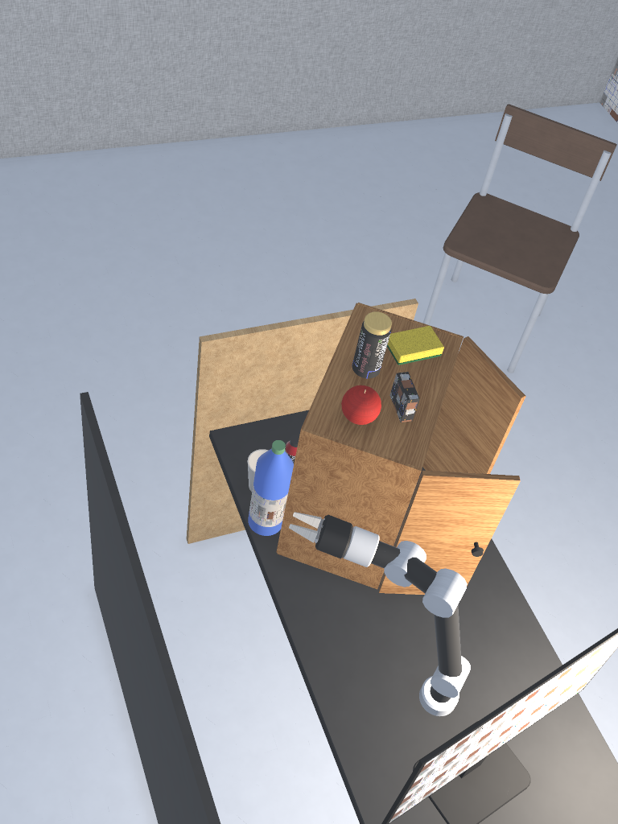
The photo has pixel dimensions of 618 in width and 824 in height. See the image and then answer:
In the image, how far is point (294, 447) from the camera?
2481 mm

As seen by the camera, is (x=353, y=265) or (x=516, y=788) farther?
(x=353, y=265)

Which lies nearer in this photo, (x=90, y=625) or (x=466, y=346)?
(x=466, y=346)

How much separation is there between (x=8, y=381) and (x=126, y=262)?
0.77m

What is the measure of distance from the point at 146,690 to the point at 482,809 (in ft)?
2.57

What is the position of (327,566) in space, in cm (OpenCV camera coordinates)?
(4.4, 37.2, 234.0)

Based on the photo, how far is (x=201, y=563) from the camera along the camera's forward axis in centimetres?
311.9

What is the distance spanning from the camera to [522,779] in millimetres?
2080

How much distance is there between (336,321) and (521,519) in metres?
1.24

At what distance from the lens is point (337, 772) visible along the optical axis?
274.5cm

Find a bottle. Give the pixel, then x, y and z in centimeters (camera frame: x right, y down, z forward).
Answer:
(270, 490), at (-8.9, 18.2, 225.1)

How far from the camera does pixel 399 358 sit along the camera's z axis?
7.031ft

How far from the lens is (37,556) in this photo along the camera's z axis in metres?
3.06

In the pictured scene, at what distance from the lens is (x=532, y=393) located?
12.462ft

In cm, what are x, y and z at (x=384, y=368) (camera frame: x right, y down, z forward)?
(16.7, -9.7, 214.7)

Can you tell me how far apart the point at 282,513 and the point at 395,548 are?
0.43 m

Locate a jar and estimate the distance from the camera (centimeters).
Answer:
(372, 344), 203.2 centimeters

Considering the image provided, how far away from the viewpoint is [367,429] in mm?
2027
